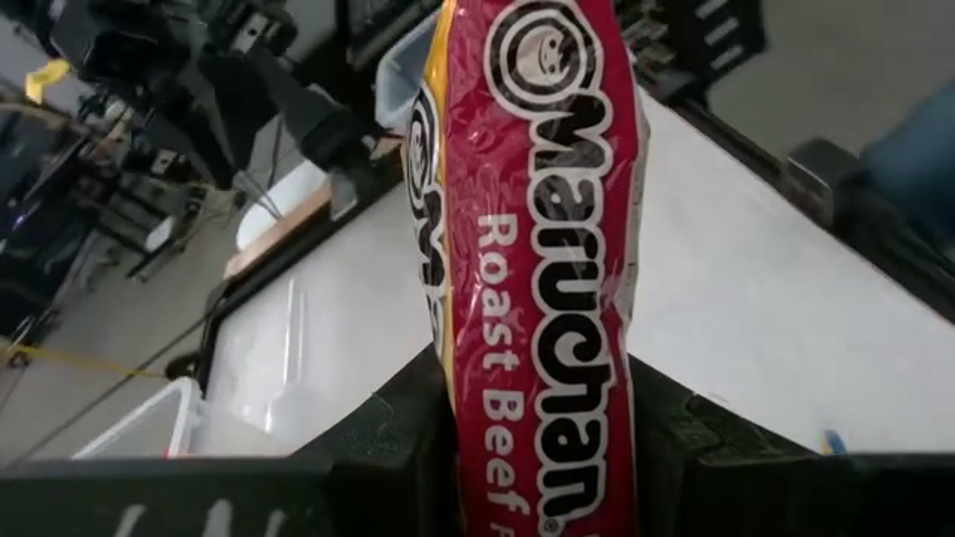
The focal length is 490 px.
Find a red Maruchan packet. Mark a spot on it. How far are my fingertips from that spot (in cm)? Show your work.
Where the fingertips would meet: at (526, 357), depth ≈ 11.0 cm
Red Maruchan packet: at (539, 269), depth ≈ 6.6 cm
Forward = object depth − fingertip depth = 6.6 − 11.0 = -4.4 cm
Right of the fingertips ≈ -0.2 cm
Down from the fingertips ≈ -2.0 cm
Straight-line distance = √(forward² + right² + down²) = √((-4.4)² + (-0.2)² + (-2.0)²) = 4.8 cm
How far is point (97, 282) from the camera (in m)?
4.839
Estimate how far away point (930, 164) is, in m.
0.304
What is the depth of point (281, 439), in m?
0.565
